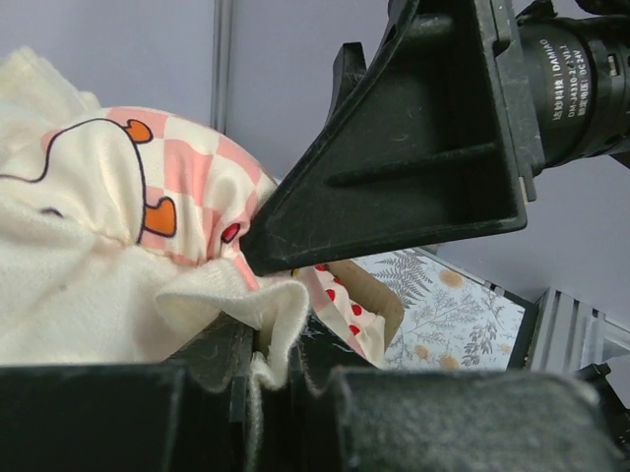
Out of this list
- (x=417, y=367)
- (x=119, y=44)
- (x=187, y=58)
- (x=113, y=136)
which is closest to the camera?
(x=113, y=136)

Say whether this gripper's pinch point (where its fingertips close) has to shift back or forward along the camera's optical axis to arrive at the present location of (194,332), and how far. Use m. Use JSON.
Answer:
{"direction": "back", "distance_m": 0.036}

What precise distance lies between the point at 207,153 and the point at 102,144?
0.099 ft

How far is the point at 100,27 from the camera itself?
591 millimetres

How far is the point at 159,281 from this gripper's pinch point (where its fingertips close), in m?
0.043

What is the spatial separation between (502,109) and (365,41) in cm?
64.7

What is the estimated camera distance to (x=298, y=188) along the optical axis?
0.127 m

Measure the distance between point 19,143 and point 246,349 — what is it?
0.323ft

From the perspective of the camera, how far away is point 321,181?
0.128m

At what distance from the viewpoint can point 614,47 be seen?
6.21 inches

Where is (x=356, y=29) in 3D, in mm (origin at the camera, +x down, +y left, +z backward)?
(-337, -67, -700)

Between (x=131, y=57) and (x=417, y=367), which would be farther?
(x=131, y=57)

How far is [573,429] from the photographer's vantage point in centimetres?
3.2

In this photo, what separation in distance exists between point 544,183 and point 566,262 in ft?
0.479

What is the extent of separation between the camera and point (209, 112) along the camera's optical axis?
0.912 metres

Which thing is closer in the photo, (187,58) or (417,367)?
(417,367)

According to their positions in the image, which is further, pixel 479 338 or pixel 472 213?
pixel 479 338

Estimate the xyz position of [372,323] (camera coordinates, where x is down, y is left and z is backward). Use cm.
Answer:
(9.3, -6.0, -45.6)

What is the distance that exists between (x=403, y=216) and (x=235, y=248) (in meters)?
0.051

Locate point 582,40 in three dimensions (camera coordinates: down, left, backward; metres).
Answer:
(-0.068, -0.093, -0.156)

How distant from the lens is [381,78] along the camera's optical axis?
131mm

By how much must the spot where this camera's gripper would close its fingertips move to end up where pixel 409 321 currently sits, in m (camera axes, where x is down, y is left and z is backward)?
(0.107, -0.155, -0.496)

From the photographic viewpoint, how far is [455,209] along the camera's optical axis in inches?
5.23

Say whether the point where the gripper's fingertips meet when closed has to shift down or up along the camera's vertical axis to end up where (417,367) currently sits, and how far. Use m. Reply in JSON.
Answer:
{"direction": "down", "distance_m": 0.158}

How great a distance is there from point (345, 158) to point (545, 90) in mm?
76

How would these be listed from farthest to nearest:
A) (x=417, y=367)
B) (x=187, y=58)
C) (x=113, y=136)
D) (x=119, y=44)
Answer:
(x=187, y=58) → (x=119, y=44) → (x=417, y=367) → (x=113, y=136)

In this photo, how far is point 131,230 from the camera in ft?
0.390
